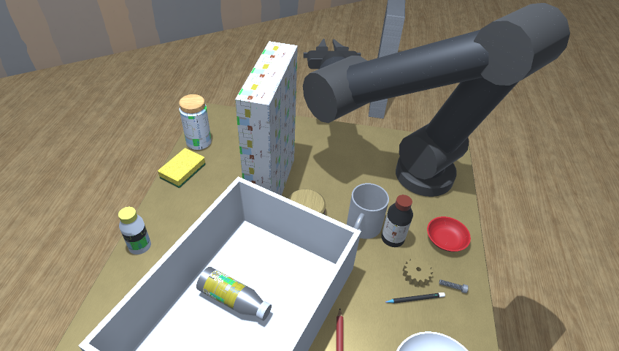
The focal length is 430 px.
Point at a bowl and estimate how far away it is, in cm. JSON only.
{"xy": [448, 234], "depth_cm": 90.8}
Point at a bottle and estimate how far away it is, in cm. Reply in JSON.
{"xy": [232, 293], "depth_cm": 74.1}
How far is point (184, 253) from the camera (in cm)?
74.2
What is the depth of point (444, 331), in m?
0.761
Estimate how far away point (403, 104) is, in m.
2.843
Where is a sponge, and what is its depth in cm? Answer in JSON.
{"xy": [182, 167], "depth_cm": 97.8}
